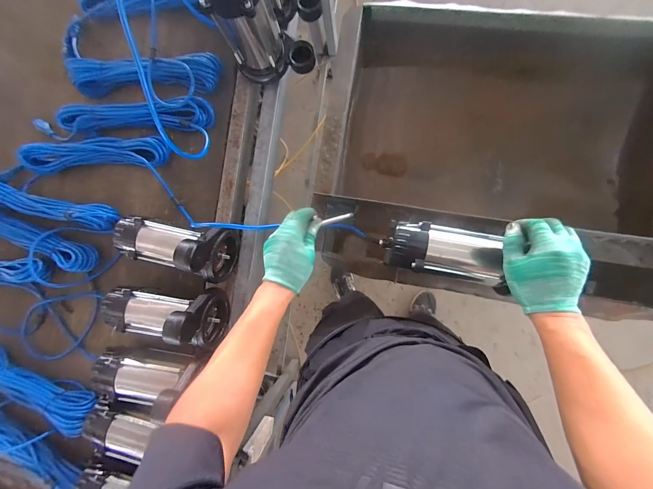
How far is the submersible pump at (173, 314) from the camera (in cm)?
56.0
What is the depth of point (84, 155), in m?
0.603
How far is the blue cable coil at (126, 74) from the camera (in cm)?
62.2
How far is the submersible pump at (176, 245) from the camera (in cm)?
56.2
